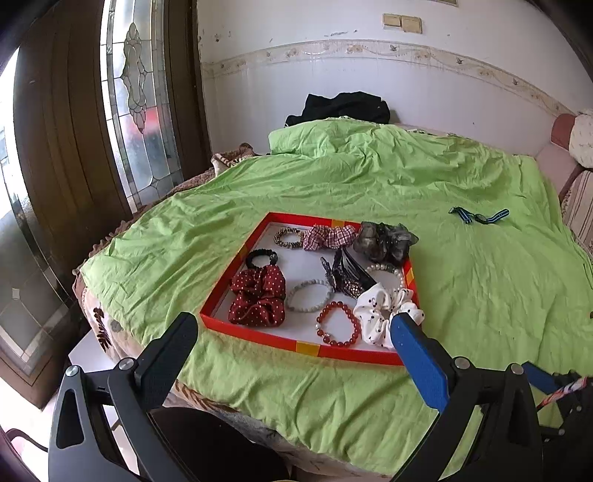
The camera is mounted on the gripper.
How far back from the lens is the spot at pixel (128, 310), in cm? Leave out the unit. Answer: 28.0
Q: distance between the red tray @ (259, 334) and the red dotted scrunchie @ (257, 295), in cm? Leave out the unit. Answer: 5.5
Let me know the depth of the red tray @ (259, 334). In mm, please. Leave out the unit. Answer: 239
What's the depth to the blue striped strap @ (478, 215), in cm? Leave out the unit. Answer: 49.6
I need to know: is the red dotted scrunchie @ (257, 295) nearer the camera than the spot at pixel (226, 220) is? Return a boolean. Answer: true
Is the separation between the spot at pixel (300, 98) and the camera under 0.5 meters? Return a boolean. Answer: false
